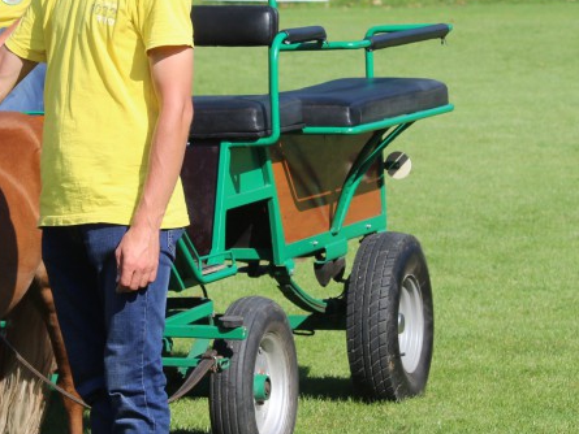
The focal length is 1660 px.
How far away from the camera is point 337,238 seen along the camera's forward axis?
7.72m

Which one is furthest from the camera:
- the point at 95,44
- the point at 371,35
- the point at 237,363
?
the point at 371,35

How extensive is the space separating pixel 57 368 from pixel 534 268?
4.92m

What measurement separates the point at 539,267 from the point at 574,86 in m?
10.0

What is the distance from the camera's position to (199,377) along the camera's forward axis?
6.23m

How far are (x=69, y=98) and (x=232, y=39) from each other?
204 centimetres

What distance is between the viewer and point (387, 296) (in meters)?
7.47

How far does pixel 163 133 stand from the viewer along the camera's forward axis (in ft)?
15.1

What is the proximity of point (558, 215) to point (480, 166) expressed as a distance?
245 centimetres

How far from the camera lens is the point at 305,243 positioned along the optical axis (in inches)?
289

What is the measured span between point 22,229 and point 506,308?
4.33 meters

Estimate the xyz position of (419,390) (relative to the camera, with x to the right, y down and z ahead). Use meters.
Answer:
(0.61, 0.82, 7.93)

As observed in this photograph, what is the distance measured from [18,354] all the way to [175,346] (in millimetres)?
2727

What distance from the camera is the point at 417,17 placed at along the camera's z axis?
29.6m

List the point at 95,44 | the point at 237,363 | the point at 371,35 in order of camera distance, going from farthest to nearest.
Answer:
the point at 371,35, the point at 237,363, the point at 95,44

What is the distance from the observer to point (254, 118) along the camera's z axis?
6515 mm

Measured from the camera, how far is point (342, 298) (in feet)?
25.5

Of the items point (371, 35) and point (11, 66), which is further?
point (371, 35)

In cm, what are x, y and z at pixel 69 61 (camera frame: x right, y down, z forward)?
(-63, -45, 475)

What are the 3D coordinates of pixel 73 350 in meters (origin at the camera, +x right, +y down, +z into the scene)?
(-0.65, 0.40, 5.00)

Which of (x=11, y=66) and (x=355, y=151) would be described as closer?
(x=11, y=66)

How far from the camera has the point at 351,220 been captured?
795 cm

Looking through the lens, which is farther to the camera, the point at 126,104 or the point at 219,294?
the point at 219,294
